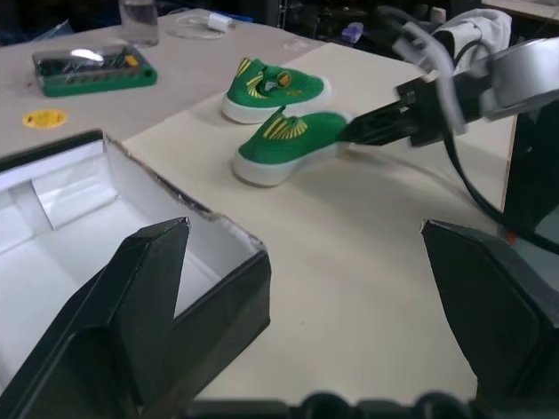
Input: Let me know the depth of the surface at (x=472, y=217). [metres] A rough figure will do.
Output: 0.33 metres.
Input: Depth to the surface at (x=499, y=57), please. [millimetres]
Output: 263 millimetres.
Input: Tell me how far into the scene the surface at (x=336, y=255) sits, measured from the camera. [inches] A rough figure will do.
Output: 11 inches.
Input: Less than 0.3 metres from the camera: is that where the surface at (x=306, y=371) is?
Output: Yep.
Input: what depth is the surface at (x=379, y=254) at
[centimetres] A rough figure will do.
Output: 28 centimetres.
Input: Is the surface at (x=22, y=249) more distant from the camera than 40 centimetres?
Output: Nope.
